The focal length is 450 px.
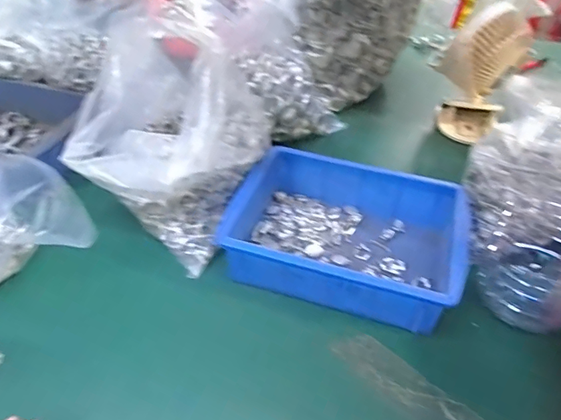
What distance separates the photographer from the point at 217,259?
516 mm

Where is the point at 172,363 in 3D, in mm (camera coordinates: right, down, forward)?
(-110, 157, 468)

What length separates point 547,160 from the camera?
0.517m

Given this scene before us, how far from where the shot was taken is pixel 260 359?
18.66 inches

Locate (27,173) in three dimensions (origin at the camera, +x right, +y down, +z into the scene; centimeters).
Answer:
(-26.2, -3.8, 48.0)

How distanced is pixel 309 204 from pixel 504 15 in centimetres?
39.0

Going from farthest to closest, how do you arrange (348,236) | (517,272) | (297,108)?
(297,108)
(348,236)
(517,272)

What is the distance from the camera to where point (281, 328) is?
0.482 metres

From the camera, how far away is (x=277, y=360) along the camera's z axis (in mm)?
471

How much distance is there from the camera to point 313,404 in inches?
17.53

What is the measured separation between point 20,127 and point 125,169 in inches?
12.81

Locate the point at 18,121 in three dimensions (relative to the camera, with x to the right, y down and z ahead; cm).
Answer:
(-38.8, -13.2, 68.7)

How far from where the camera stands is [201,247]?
0.515 metres

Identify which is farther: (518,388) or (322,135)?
(322,135)

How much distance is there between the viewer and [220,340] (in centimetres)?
48.2

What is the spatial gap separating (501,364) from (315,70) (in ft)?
1.698

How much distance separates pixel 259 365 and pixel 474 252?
27.6 centimetres

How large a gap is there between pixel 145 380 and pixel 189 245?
0.145 metres

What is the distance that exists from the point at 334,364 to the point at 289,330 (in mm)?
59

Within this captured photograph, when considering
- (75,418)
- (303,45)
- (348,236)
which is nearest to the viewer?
(75,418)

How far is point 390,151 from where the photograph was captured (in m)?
0.706

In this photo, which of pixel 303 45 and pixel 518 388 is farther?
pixel 303 45
